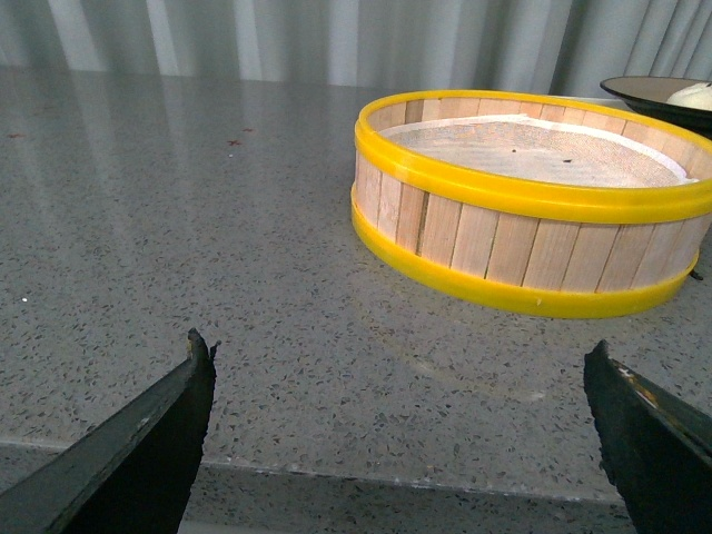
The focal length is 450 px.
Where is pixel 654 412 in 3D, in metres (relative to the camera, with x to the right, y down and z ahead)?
(0.053, 0.025, 0.078)

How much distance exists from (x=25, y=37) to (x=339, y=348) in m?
0.869

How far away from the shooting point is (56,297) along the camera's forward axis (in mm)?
219

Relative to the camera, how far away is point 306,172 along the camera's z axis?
14.89 inches

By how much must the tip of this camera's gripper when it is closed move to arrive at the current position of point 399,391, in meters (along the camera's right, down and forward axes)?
(0.009, 0.025, 0.075)

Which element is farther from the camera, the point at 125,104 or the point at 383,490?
the point at 125,104

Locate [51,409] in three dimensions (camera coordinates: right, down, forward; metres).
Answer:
(-0.112, 0.050, 0.162)

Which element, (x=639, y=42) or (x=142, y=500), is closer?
(x=142, y=500)

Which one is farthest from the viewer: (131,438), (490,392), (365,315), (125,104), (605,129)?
(125,104)

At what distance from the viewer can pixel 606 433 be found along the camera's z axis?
0.091 meters

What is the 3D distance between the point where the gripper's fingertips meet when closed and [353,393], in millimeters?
77

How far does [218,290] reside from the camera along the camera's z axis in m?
0.228

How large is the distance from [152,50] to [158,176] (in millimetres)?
471

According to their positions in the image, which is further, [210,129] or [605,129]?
[210,129]

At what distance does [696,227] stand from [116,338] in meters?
0.275

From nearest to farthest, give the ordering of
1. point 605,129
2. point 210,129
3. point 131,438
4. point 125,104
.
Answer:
point 131,438
point 605,129
point 210,129
point 125,104

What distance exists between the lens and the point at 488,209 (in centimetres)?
20.1

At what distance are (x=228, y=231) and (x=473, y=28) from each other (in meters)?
0.583

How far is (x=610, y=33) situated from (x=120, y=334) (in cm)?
78.0

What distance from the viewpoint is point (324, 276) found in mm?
243

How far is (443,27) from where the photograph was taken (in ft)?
2.218

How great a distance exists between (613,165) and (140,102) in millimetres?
554

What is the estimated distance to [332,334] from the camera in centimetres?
20.3

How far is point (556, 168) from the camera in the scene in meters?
0.334

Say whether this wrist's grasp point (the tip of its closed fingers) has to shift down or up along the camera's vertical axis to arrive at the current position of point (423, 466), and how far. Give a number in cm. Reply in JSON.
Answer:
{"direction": "down", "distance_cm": 4.3}

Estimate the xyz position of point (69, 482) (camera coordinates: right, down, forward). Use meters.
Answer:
(-0.040, 0.029, 0.062)

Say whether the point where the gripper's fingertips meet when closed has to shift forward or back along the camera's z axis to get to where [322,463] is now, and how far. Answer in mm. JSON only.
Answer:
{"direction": "forward", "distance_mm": 47}
